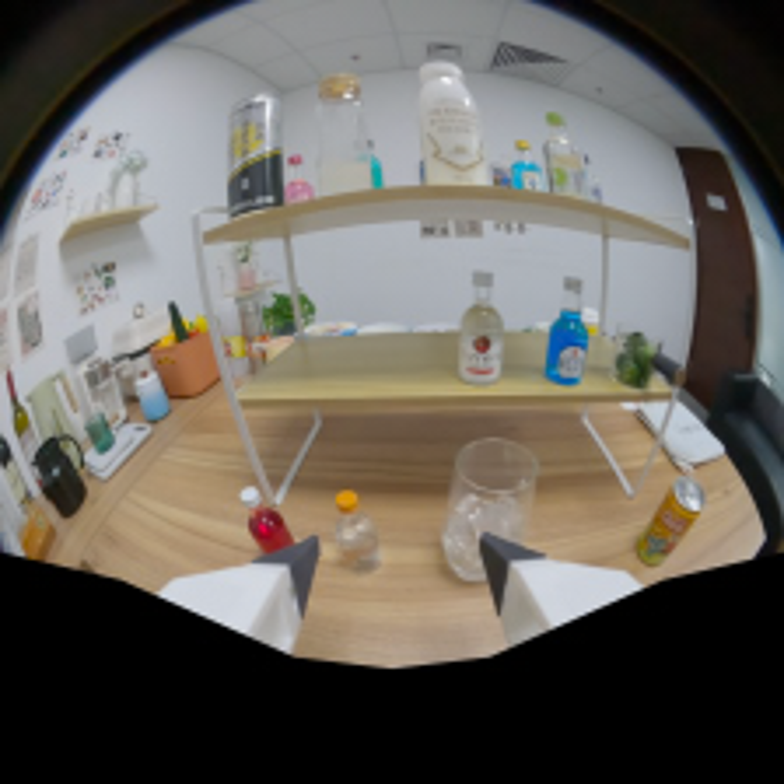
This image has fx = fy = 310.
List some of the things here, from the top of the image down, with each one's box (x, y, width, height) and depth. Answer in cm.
- two-tier wooden shelf: [192, 186, 498, 314], 31.7 cm
- white bottle: [458, 273, 46, 112], 25.1 cm
- blue liquor bottle: [546, 276, 42, 109], 23.4 cm
- clear glass cup: [609, 322, 53, 66], 23.0 cm
- orange storage box: [150, 332, 70, 67], 63.2 cm
- clear glass cup: [441, 438, 98, 143], 26.1 cm
- red bottle: [242, 486, 52, 67], 25.0 cm
- clear bottle with orange cap: [336, 490, 46, 80], 24.3 cm

